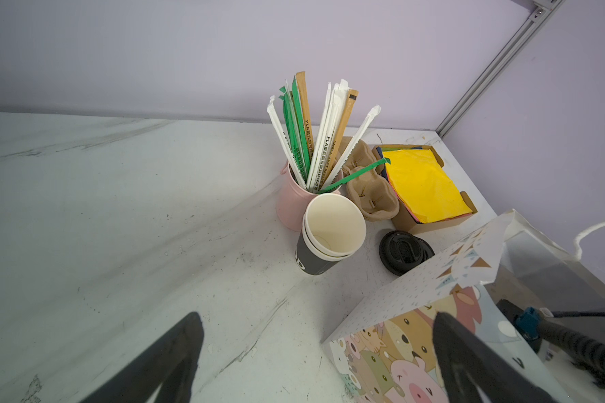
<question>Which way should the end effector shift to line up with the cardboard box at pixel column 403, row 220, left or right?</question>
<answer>right</answer>
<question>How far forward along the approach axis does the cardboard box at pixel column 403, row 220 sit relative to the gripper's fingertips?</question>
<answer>13.8 inches</answer>
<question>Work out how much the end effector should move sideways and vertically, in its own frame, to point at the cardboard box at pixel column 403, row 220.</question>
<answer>6.8 inches to the right, 6.9 inches down</answer>
